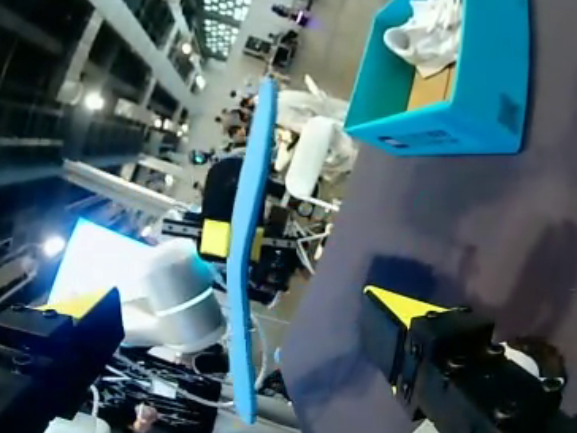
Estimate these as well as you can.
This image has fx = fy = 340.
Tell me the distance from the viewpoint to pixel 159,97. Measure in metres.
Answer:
7.11 metres
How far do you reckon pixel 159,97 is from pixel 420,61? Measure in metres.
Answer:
7.74 metres
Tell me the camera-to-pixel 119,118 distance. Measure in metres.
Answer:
6.75 metres
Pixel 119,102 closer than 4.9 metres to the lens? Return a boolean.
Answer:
false
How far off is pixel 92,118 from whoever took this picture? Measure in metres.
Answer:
6.20 metres
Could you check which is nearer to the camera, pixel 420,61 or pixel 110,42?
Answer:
pixel 420,61
